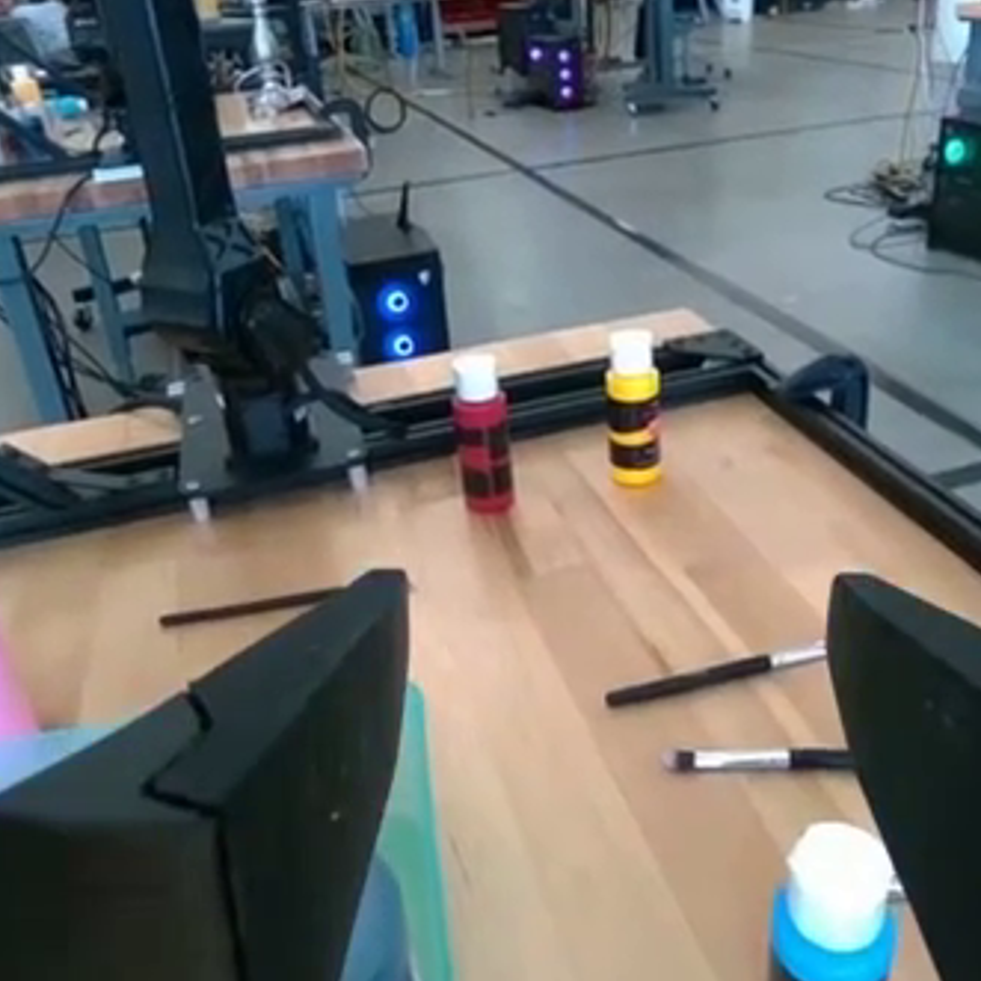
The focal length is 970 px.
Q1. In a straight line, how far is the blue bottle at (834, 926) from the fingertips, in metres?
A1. 0.197 m

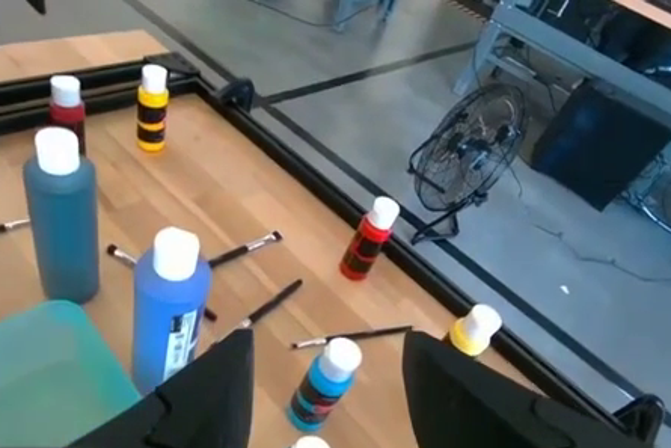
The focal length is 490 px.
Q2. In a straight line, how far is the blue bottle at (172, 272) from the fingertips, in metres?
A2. 0.212 m

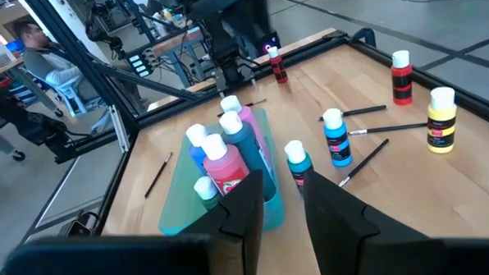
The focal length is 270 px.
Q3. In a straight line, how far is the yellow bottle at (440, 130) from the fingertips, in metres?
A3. 0.360 m

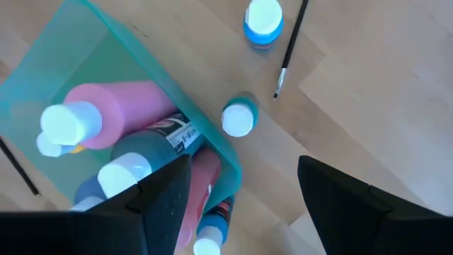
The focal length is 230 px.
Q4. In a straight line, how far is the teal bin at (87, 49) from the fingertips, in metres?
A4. 0.293 m

